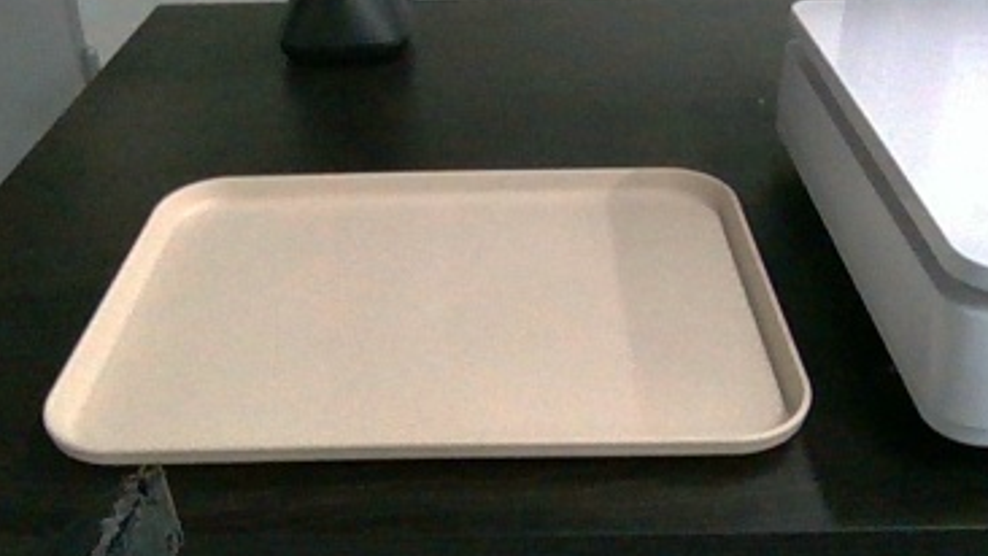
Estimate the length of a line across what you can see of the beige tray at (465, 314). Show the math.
Actual span ≈ 30.4 cm
Endpoints: (94, 320), (777, 310)
Apparent span = √((777 − 94)² + (320 − 310)²) = 683 px
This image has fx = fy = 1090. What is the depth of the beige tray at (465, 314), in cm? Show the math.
Distance from the camera = focal length × actual span / apparent span = 1090 × 30.4 / 683 = 48.5 cm
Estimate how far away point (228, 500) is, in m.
0.403
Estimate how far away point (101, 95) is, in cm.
72.8
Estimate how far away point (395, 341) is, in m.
0.484
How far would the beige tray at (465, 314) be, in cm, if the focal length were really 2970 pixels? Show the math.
Distance from the camera = focal length × actual span / apparent span = 2970 × 30.4 / 683 = 132.2 cm
